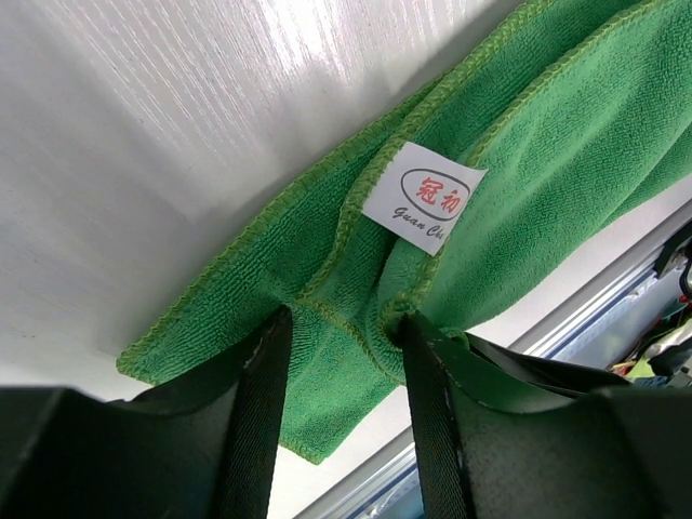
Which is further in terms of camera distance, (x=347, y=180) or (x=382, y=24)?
(x=347, y=180)

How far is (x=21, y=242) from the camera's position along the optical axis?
0.283 feet

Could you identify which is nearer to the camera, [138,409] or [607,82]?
[138,409]

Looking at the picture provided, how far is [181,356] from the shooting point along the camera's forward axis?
125mm

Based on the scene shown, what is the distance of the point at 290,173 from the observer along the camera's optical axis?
11.2cm

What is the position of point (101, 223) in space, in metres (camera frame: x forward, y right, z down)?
(0.092, -0.054, -0.006)

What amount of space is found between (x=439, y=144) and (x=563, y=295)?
270 millimetres

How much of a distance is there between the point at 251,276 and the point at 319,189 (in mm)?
32

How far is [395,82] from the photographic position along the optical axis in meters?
0.111

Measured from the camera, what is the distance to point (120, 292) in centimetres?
10.7

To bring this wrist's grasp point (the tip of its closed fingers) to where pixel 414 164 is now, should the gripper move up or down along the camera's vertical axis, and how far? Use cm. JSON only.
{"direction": "up", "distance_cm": 4.2}

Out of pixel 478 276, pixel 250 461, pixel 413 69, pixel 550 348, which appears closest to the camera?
pixel 250 461

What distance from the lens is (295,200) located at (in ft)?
0.379

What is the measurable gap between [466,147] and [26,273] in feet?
0.395

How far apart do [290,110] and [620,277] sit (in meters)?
0.388

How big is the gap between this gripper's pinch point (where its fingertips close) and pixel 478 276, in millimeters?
67

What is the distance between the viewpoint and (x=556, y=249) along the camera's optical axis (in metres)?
0.182

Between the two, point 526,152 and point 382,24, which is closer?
point 382,24

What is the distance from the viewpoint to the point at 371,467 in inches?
13.21

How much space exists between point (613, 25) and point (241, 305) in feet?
0.472

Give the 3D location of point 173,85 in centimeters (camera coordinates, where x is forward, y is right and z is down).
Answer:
(8.2, -3.4, -3.2)

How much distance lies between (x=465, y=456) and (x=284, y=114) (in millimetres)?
81

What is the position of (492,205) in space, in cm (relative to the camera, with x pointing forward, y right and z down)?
(15.3, 5.4, -1.7)

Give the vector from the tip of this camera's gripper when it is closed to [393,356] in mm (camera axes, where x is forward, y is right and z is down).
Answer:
(12, 20, 23)

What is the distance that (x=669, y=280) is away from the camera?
48.6cm

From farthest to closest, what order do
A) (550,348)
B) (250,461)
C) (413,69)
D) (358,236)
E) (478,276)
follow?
1. (550,348)
2. (478,276)
3. (358,236)
4. (413,69)
5. (250,461)

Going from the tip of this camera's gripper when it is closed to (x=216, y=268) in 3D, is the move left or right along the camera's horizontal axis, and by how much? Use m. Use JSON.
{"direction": "left", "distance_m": 0.034}
